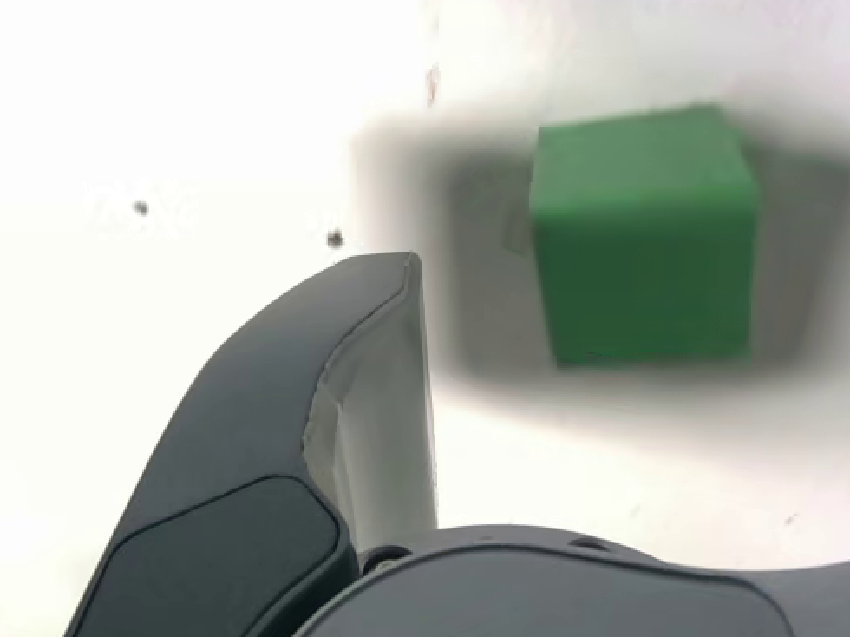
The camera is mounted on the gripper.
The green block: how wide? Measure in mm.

Best guess: 39 mm.

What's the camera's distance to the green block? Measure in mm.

Maybe 123 mm.

